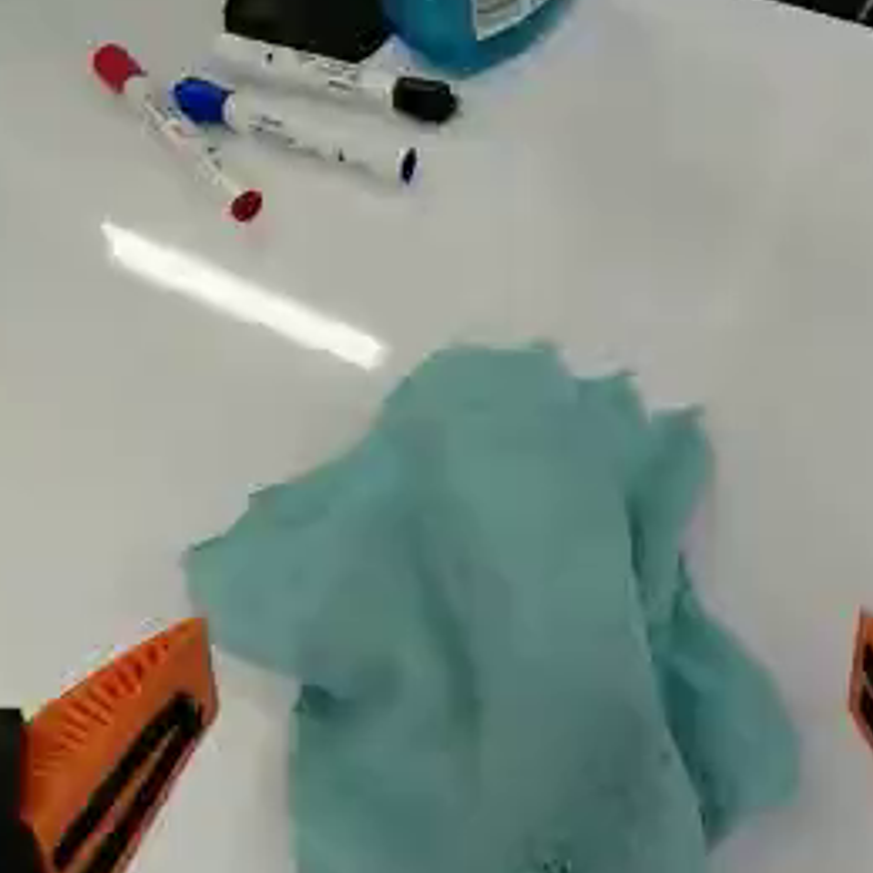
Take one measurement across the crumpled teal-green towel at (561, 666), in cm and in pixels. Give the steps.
Physical size ~ 14.9 cm
Opposite edges: (287, 748), (715, 621)
Size in pixels = sqrt((715 - 287)**2 + (748 - 621)**2) = 446 px
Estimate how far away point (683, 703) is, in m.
0.26
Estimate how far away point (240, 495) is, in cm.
30.2
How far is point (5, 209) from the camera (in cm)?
35.2
